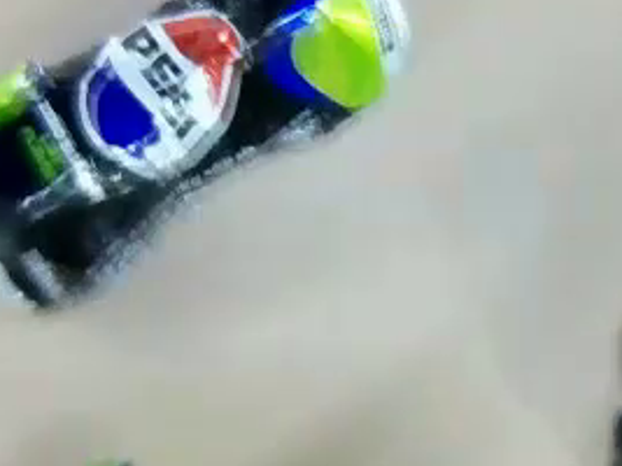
Let me know the depth of the point at column 36, row 106. Give it in millimetres.
213 millimetres

camera to the point at column 422, row 406 distance pls
Give it in millimetres.
269 millimetres

I'd like to know which is nearer the camera: the point at column 439, row 12 or the point at column 292, row 122.
the point at column 292, row 122

What's the distance from my viewpoint to the point at column 196, row 66? Give it in millimetres.
217 millimetres

What's the camera's distance to the point at column 355, row 33? Give it in millimetres.
222 millimetres

